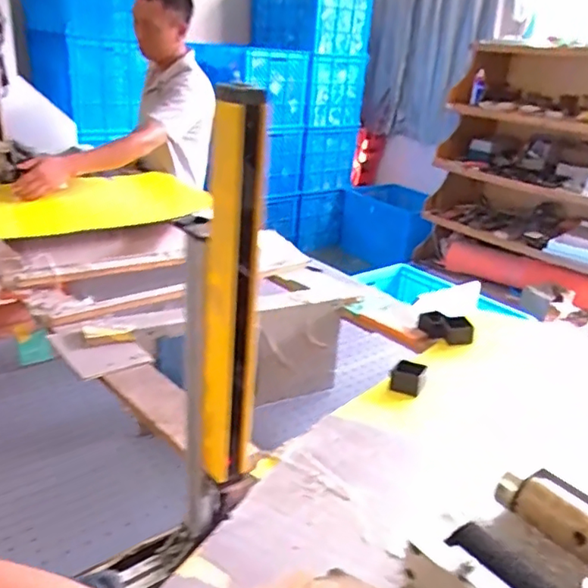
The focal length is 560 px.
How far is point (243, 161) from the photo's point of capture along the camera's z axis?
403mm

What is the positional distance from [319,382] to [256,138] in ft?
2.841

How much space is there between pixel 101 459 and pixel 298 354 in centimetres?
42.5

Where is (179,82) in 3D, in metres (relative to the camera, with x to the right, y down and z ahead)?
(-0.443, -0.815, 2.171)

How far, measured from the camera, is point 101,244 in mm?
1637

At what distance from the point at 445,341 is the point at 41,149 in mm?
2253

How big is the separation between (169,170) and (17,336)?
3.467 ft

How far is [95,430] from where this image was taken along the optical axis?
1.066m

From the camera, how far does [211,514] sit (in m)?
0.563

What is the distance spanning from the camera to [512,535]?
1.891 ft

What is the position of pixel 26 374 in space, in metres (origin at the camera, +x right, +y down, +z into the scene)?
(-0.604, 0.182, 1.270)

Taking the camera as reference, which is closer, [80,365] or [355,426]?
[355,426]

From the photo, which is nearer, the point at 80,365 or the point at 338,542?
the point at 338,542

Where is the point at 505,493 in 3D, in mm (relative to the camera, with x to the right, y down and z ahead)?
(220, 208, 586)

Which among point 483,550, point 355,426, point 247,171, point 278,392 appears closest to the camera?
point 247,171

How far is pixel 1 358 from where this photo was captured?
1301 millimetres

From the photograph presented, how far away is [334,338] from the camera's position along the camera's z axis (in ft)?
3.858

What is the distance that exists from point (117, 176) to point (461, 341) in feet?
5.129

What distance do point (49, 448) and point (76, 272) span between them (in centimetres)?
40.1

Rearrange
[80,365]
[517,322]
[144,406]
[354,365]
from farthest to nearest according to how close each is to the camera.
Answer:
[354,365]
[517,322]
[80,365]
[144,406]

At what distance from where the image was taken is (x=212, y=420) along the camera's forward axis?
50.9cm

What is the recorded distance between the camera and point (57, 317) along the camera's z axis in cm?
106.1

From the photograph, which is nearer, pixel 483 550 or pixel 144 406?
pixel 483 550
